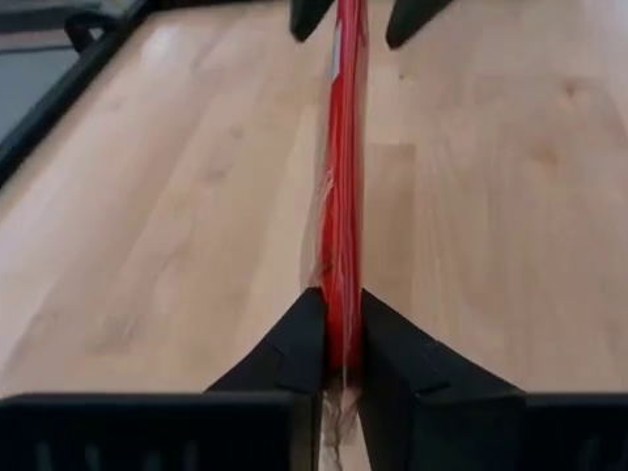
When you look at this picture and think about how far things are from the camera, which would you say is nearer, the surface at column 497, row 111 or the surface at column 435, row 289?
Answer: surface at column 435, row 289
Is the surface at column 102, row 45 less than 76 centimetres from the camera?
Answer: yes
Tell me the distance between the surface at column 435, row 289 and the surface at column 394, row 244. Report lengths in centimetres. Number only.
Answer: 3.9
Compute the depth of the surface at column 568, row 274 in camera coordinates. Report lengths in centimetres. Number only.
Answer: 23.4
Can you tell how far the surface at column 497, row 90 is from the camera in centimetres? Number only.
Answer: 34.7
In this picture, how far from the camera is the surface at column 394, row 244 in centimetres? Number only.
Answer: 26.4
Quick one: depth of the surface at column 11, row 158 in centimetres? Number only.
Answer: 37.1
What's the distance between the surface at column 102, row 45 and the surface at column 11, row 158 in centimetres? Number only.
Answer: 19.8
